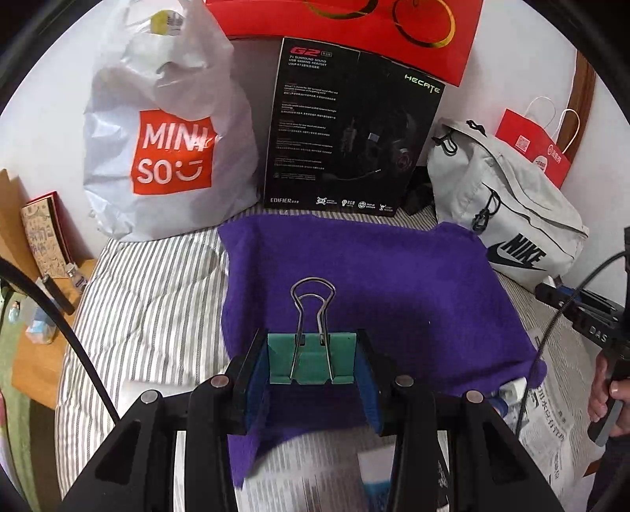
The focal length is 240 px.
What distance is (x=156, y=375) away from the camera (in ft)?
0.536

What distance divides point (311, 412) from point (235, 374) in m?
0.118

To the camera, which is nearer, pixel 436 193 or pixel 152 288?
pixel 152 288

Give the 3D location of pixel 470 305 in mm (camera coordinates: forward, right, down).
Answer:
(267, 211, 41)

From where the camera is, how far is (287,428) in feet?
0.514

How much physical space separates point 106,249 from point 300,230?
0.267m

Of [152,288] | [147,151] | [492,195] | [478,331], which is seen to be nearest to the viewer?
[147,151]

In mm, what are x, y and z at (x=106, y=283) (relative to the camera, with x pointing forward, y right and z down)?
(207, -239, 11)

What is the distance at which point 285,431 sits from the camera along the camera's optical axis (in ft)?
0.508

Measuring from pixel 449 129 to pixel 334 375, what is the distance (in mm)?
404

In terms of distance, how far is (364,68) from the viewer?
0.635 ft

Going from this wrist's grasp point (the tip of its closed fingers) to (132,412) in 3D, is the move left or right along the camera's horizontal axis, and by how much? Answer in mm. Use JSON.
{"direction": "left", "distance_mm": 57}

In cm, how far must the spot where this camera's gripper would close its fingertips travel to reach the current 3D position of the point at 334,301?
11.2

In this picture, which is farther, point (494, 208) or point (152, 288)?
point (494, 208)

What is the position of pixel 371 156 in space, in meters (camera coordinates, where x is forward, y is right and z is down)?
(0.288, 0.080, -0.155)

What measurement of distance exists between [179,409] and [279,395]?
12.0cm

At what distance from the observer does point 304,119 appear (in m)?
0.239

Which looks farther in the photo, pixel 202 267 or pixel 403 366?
pixel 202 267

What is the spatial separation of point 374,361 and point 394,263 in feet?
0.742

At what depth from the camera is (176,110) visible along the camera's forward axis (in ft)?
0.447

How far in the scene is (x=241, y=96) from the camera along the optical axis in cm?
17.9

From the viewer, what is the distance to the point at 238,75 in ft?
0.720

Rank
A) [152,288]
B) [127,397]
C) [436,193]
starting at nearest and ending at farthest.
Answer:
[127,397] → [152,288] → [436,193]

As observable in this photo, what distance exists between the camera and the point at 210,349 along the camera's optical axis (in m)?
0.192

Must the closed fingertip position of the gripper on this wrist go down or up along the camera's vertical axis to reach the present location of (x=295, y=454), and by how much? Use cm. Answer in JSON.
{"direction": "down", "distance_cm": 10.2}

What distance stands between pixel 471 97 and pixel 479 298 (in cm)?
37.6

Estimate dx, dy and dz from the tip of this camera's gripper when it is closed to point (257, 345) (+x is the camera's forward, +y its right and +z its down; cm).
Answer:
(-3.1, -2.3, -0.4)
